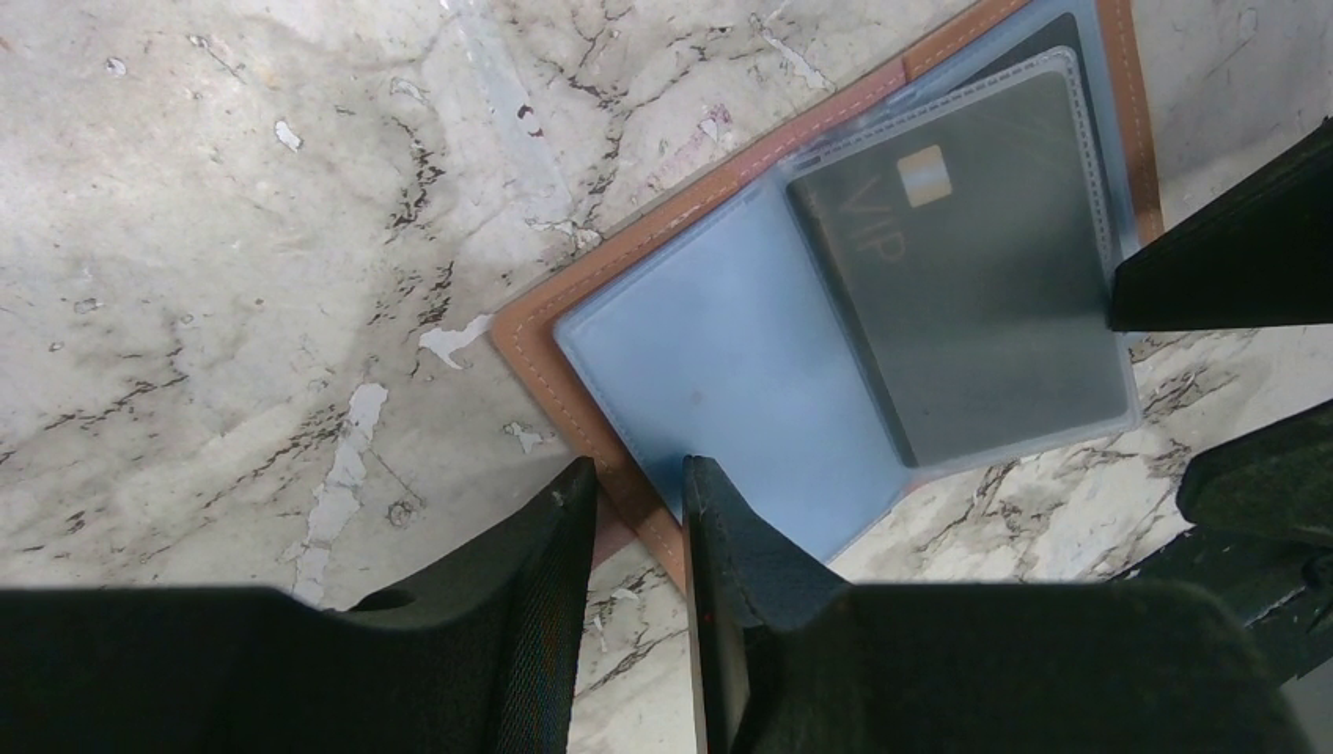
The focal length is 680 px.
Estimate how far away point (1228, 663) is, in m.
0.032
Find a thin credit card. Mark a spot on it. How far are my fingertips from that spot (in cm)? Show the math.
Where the fingertips would meet: pixel (639, 470), depth ≈ 14.9 cm
Thin credit card: pixel (951, 212), depth ≈ 15.1 cm
Forward = object depth - fingertip depth = 15.1 - 14.9 = 0.2 cm
Right of the fingertips ≈ 6.9 cm
Down from the fingertips ≈ -5.7 cm
Straight-line distance = √(forward² + right² + down²) = √(0.2² + 6.9² + (-5.7)²) = 9.0 cm
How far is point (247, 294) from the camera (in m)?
0.119
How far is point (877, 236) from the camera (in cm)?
15.0
